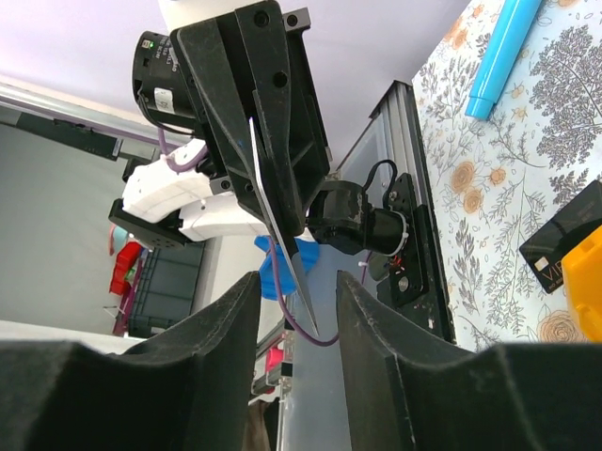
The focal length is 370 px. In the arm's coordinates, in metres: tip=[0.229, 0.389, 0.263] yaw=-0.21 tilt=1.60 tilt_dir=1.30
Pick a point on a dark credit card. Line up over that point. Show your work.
Dark credit card: at (578, 220)
Going straight down, the gripper lands: right of the image
Offset right in the image ~ 0.008 m, ignoring height (the point only appears left of the landing spot because of the viewpoint)
Offset up in the image ~ 0.122 m
Image right, in the arm's axes = (cos(yaw), sin(yaw)) = (cos(-0.21), sin(-0.21)) = (0.978, -0.208)
Image up, in the arm's axes = (-sin(yaw), cos(yaw)) = (0.208, 0.978)
Move = offset right * image right + offset up * image up = 0.008 * (0.978, -0.208) + 0.122 * (0.208, 0.978) = (0.033, 0.118) m
Goal = tip + move = (0.229, 0.389) + (0.033, 0.118) = (0.262, 0.507) m
Length of the move = sqrt(0.033**2 + 0.118**2) = 0.123 m
Lined up before moving (within 0.02 m)? 0.123 >= 0.02, so no
